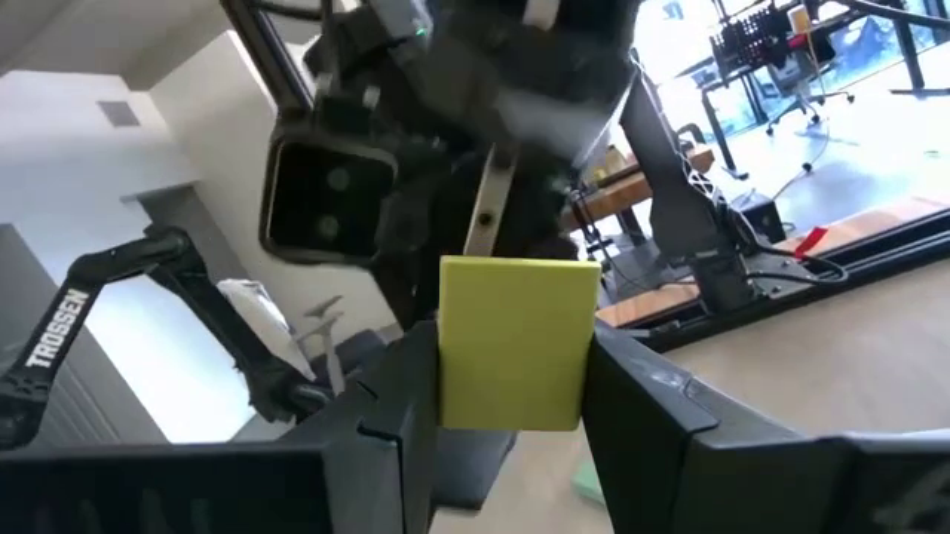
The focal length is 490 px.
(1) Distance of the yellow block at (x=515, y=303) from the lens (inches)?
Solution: Roughly 3.5 in.
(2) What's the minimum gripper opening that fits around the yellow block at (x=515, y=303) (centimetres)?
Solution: I'd put it at 2.9 cm.
